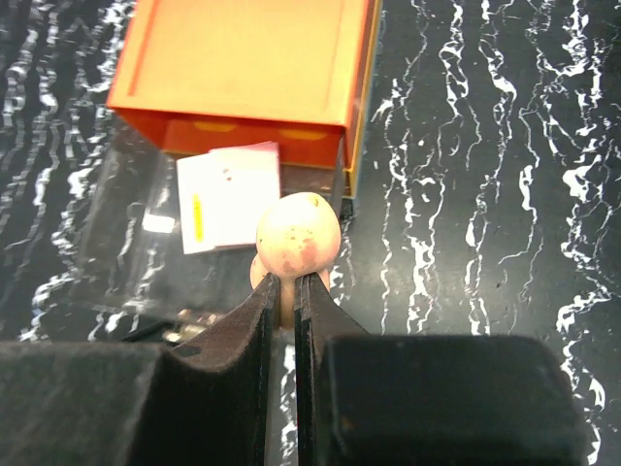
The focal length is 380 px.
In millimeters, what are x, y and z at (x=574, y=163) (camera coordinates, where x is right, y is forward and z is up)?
(294, 421, 81)

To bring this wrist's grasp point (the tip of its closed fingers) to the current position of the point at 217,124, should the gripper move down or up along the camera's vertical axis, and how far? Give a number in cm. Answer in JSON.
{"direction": "up", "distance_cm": 9.4}

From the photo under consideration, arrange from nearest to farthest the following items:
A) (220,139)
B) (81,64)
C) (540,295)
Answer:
(220,139)
(540,295)
(81,64)

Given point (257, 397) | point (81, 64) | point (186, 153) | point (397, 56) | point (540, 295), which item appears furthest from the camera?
point (81, 64)

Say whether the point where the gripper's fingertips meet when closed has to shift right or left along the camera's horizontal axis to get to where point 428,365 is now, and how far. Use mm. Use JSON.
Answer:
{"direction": "right", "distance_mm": 18}

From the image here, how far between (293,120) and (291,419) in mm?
317

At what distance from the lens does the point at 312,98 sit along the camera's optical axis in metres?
0.24

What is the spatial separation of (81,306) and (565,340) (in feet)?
1.79

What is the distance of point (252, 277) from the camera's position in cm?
14.9

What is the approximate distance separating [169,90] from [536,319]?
402 millimetres

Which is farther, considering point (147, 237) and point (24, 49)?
point (24, 49)

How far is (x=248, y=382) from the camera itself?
0.235 ft

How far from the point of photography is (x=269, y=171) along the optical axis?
0.899 ft

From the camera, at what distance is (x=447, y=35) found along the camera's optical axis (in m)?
0.47

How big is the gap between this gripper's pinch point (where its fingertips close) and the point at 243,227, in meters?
0.13

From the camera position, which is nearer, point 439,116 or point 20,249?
point 439,116

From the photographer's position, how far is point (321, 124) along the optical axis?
23.3 cm

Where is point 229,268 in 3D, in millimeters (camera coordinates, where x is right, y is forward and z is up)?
(-80, 376, -31)

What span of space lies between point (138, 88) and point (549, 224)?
0.42 m

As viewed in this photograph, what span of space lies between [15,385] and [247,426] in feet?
0.16

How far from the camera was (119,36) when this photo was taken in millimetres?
540

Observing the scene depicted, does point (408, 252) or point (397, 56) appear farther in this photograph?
point (397, 56)

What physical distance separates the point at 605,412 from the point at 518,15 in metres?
0.46

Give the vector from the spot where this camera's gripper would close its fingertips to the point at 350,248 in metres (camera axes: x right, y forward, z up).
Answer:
(0.053, 0.285, 0.004)

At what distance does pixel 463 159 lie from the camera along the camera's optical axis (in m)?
0.44

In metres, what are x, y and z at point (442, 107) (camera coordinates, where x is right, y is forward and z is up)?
(0.158, 0.455, 0.155)

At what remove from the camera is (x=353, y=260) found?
43.1 cm
